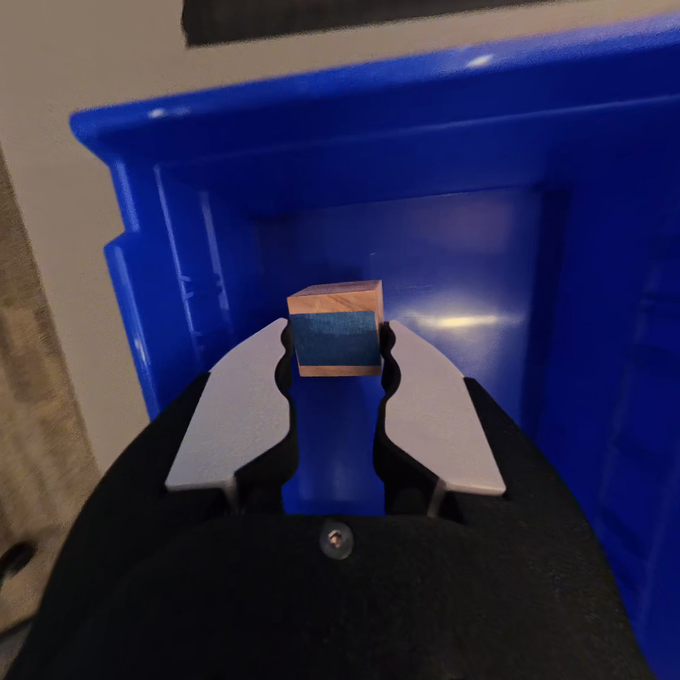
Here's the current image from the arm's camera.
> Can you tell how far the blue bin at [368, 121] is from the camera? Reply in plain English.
The estimated depth of the blue bin at [368, 121] from the camera is 0.089 meters.
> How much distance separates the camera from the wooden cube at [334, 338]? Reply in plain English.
The distance between the lens and the wooden cube at [334, 338] is 0.131 meters.
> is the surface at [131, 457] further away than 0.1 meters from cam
No
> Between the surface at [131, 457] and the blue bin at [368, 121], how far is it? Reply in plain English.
Going straight from the blue bin at [368, 121] to the surface at [131, 457] covers 0.114 meters.
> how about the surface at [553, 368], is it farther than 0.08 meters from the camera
Yes
